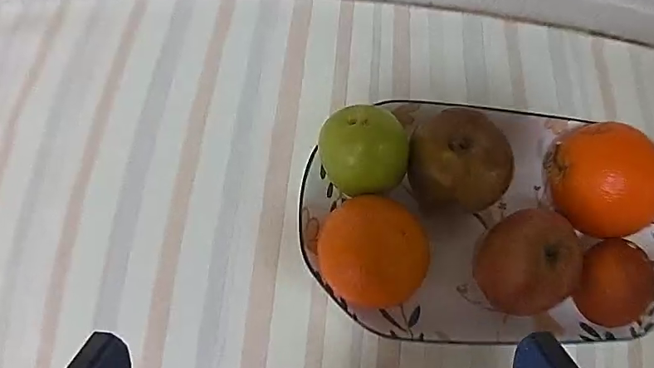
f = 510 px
Q: Which direction, right or left, gets the brownish apple at pixel (x=461, y=159) over to the largest at pixel (x=608, y=176)?
(A) left (B) right
A: B
Q: If the robot picked up the green apple at pixel (x=363, y=149), which horizontal direction would it need to carry it to reach the red apple at pixel (x=528, y=262)?
(A) right (B) left
A: A
Q: Vertically in the frame, which direction is the red apple at pixel (x=528, y=262) from the brownish apple at pixel (x=461, y=159): down or up?
(A) up (B) down
A: B
Q: Is the gripper opening of 9.1 cm wide enough to fit around the green apple at pixel (x=363, y=149)?
(A) Yes (B) No
A: A
